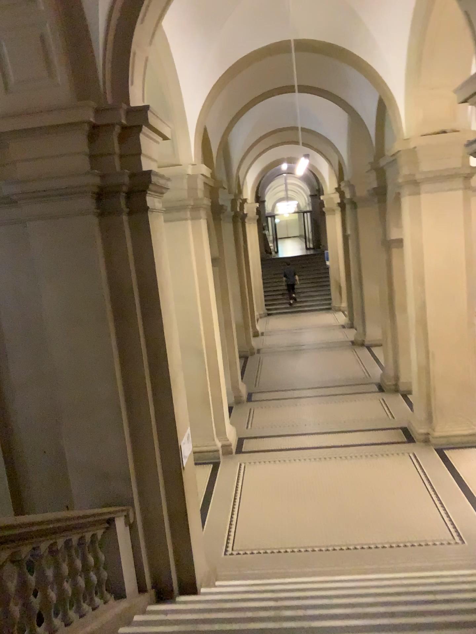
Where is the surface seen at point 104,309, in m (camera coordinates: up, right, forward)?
(0.04, -1.09, 4.27)

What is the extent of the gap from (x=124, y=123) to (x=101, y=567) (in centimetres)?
342

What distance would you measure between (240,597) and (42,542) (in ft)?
6.42

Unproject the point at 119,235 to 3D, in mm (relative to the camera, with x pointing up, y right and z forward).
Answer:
(662, -993, 4387)

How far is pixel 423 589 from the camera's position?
414cm

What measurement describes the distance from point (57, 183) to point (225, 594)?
143 inches

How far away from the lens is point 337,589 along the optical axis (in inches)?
172

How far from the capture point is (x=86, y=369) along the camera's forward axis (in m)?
4.32

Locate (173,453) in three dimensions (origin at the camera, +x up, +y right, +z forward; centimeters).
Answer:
(-125, -59, 479)

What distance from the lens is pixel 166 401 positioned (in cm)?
472

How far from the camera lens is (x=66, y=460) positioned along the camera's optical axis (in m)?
4.51

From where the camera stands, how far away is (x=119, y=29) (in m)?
4.10

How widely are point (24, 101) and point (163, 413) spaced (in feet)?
9.03

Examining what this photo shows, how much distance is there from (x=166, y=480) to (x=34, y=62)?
11.6 feet

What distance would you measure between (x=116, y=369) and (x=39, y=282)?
939 mm

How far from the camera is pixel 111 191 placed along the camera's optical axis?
4.29 metres

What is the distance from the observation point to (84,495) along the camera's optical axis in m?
4.53

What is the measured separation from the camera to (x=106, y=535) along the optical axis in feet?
13.3
